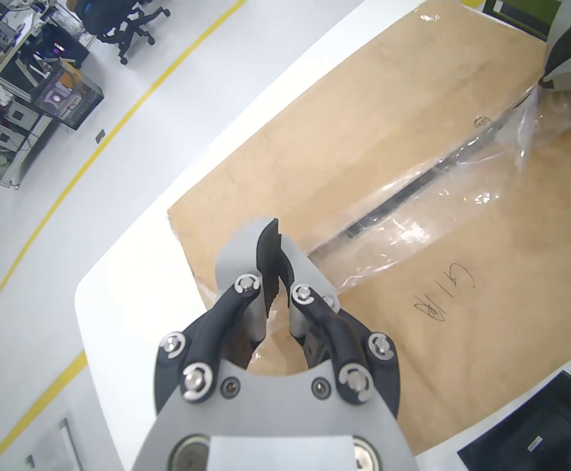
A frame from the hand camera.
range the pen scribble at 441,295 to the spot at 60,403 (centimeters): 226
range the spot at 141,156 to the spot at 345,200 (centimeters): 181
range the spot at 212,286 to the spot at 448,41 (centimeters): 26
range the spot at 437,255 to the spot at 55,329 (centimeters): 229
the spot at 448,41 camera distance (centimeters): 14
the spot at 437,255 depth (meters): 0.12
